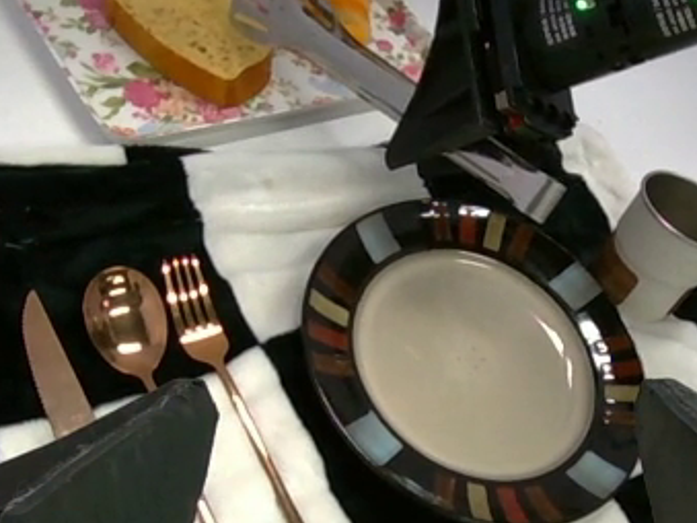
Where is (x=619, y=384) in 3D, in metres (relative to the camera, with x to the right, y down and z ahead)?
(0.171, 0.077, 0.488)

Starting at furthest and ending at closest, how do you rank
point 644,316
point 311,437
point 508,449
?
point 644,316
point 508,449
point 311,437

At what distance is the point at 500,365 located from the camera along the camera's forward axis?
1.589 feet

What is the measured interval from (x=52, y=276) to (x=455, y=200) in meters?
0.246

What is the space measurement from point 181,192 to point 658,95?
0.503 metres

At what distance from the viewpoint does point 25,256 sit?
16.96 inches

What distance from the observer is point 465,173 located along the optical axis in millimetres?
572

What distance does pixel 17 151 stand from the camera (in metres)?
0.475

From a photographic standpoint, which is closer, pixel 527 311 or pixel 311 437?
pixel 311 437

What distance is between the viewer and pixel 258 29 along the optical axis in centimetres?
55.6

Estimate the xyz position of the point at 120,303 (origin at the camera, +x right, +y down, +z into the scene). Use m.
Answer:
(-0.112, 0.021, 0.415)

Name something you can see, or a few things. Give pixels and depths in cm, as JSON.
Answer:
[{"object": "slice", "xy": [190, 25], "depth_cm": 56.1}]

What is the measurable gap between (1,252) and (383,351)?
0.204m

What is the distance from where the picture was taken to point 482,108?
1.388 ft

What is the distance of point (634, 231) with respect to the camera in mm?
519

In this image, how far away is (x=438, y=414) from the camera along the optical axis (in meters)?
0.449

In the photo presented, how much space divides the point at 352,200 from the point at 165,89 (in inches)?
5.78

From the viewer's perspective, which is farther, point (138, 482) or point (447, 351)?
point (447, 351)
